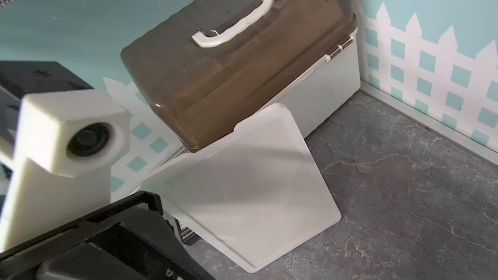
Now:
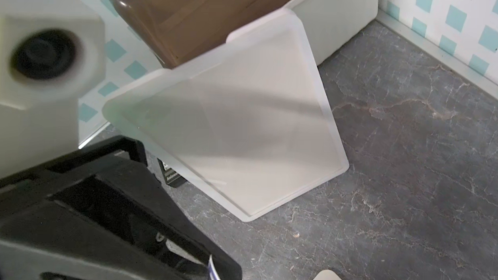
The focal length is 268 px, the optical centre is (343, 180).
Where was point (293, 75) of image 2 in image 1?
[285, 148]
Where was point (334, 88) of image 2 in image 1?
[327, 149]
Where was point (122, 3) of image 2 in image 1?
[157, 105]
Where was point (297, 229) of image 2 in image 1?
[297, 276]
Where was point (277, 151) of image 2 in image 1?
[276, 208]
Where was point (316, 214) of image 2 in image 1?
[314, 262]
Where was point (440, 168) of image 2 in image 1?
[421, 213]
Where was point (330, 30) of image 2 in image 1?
[321, 103]
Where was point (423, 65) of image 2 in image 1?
[401, 125]
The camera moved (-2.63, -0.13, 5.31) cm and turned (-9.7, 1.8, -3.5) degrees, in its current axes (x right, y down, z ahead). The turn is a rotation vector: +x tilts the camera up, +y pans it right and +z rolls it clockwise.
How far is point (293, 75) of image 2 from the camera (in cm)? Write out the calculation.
Match in image 1: (285, 148)
Lens distortion: small, but non-square pixels can throw off triangulation
Depth by eye ≈ 24.2 cm
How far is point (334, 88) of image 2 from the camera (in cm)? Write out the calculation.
Match in image 1: (327, 149)
Lens distortion: small, but non-square pixels can throw off triangulation
Depth by eye ≈ 43.8 cm
